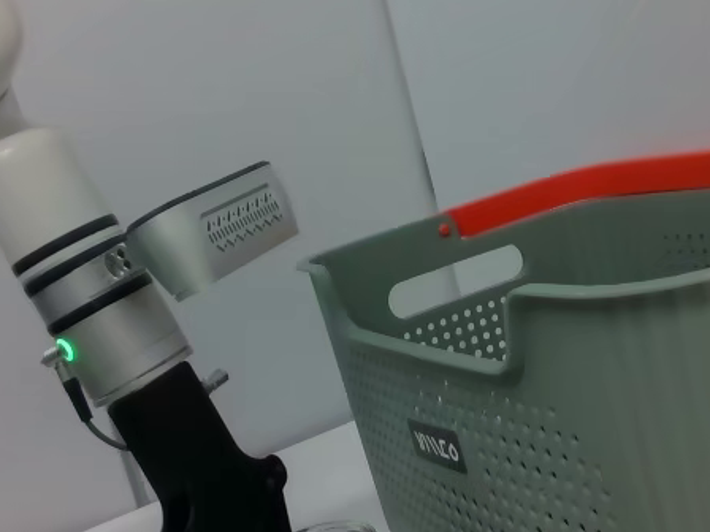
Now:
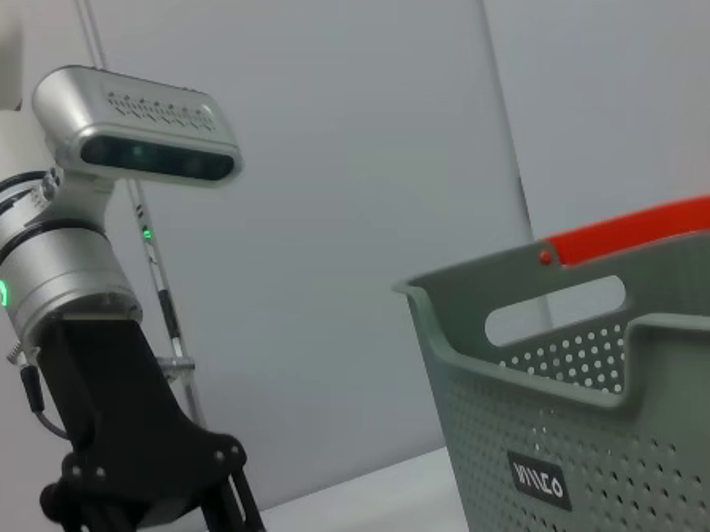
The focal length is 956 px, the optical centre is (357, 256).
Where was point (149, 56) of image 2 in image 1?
[42, 37]
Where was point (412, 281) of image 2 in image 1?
[315, 258]
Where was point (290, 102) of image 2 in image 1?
[190, 81]
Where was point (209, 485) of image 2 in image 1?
moved
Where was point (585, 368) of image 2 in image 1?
[486, 335]
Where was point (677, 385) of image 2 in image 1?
[553, 351]
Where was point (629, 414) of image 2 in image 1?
[513, 380]
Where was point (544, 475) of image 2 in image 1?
[441, 441]
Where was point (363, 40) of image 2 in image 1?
[262, 17]
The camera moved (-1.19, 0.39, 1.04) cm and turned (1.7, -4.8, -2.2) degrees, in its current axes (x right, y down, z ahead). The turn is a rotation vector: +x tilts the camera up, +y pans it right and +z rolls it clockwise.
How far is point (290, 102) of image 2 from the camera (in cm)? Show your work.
Same point in image 1: (190, 81)
Lens distortion: small
Corrected for the turn = (190, 81) rotated by (-1.7, 4.8, 2.2) degrees = (278, 107)
Shift in x = 278 − 290 = -12 px
Pixels from centre = 278 − 357 = -79 px
Depth = (focal length × move right − pixels from centre × move ahead) / shift = (956 × (-1.19) − (-79) × 1.04) / (-12) = (-1137.64 − (-82.16)) / (-12) = -1055.48 / (-12) = 88.0 cm
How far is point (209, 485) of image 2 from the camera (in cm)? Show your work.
Same point in image 1: it moved, so can't triangulate
Estimated depth ≈ 49.0 cm
